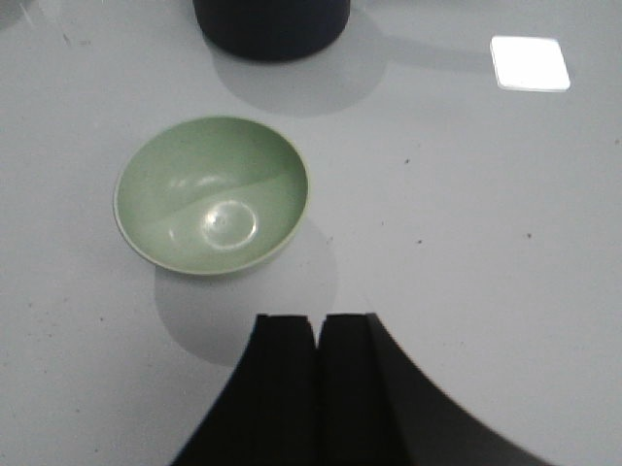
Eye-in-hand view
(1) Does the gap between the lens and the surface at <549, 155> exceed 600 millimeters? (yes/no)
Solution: no
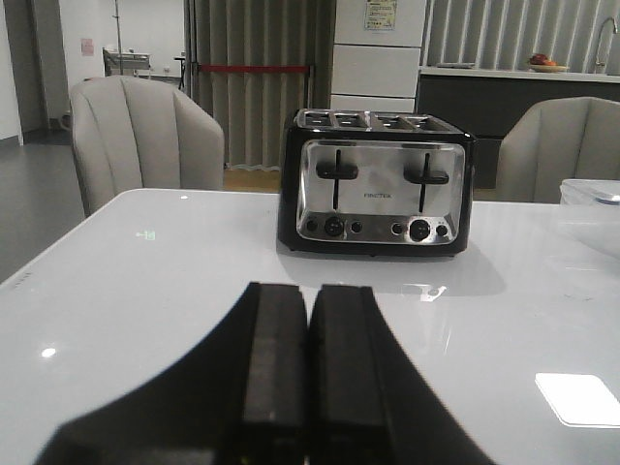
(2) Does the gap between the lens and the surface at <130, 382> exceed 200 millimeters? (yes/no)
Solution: yes
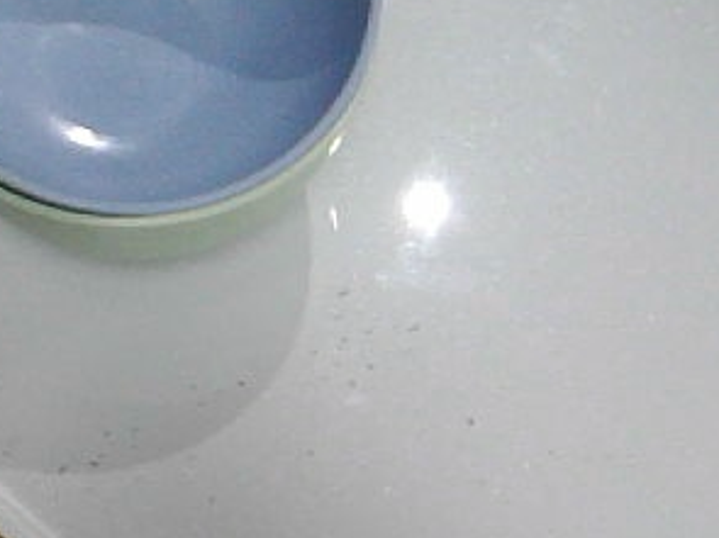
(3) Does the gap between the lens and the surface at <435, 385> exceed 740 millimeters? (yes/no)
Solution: no
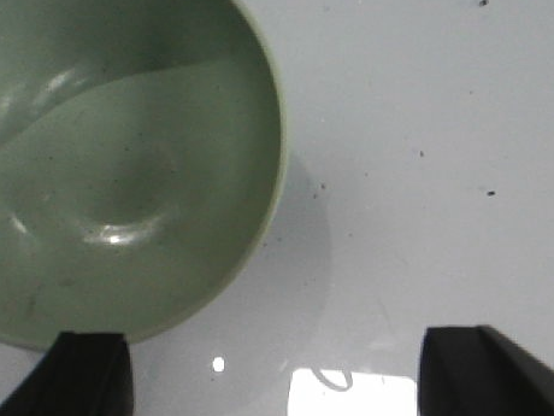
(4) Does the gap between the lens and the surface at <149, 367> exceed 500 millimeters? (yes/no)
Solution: no
